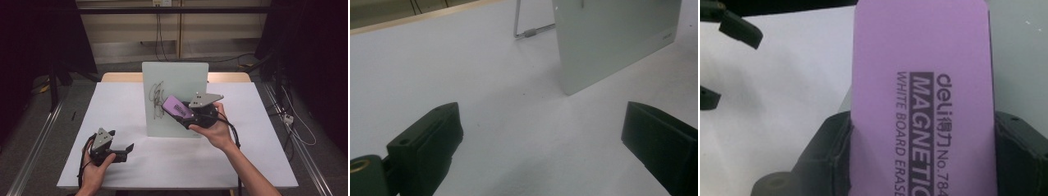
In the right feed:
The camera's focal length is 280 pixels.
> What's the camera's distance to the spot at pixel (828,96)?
34.8 cm
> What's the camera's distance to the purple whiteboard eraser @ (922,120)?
7.9 cm
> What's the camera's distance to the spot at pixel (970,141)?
7.7 cm
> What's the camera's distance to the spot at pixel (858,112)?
8.4 cm
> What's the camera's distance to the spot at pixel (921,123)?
7.9 cm
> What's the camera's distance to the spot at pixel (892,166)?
7.8 cm
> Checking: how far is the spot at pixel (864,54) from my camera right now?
8.7 cm
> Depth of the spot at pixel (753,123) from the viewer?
30.8 cm
